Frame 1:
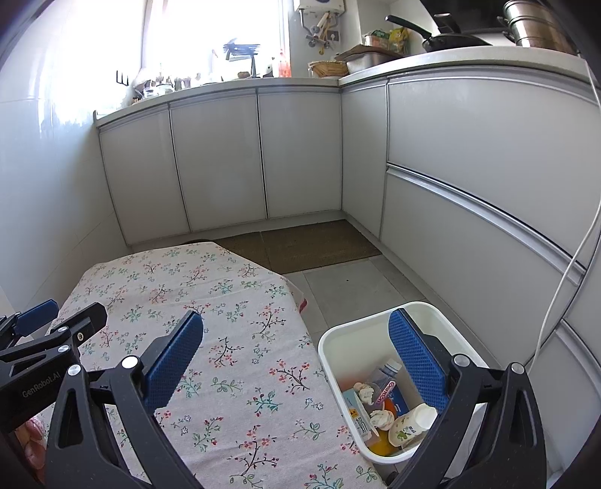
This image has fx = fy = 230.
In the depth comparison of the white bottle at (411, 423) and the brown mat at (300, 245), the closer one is the white bottle.
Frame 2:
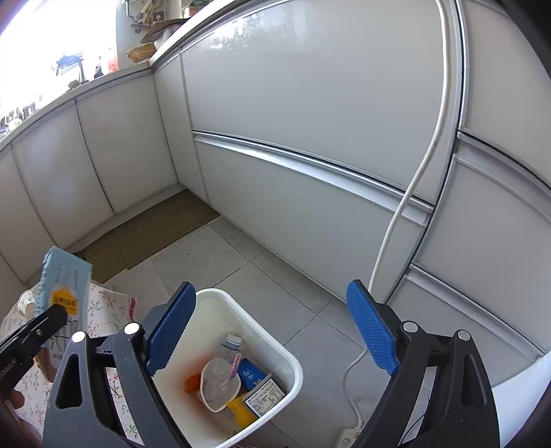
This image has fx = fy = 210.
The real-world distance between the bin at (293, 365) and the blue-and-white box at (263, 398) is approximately 198mm.
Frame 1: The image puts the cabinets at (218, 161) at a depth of 959mm.
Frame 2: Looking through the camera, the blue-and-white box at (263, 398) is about 324mm away.
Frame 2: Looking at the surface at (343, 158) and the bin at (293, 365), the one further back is the surface at (343, 158).
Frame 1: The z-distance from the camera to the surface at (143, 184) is 904mm.
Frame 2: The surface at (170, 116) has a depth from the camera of 755mm.
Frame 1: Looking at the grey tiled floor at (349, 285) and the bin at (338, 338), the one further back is the grey tiled floor.
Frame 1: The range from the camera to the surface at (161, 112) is 767mm.
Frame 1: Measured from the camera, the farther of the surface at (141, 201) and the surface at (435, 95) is the surface at (141, 201).
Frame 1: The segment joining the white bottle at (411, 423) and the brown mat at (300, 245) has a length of 889mm.
